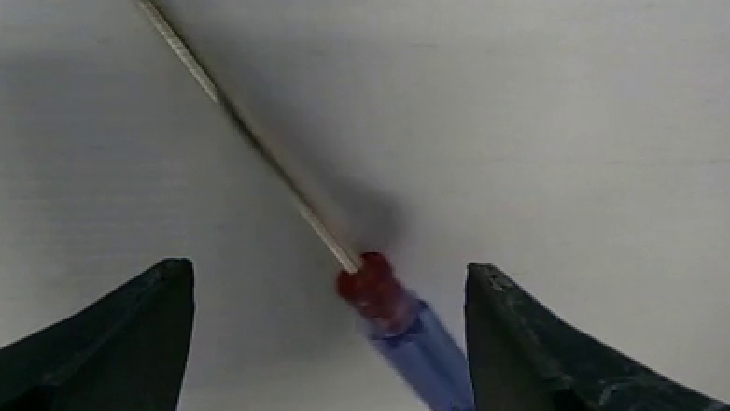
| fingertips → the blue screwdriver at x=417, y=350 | 53 mm |
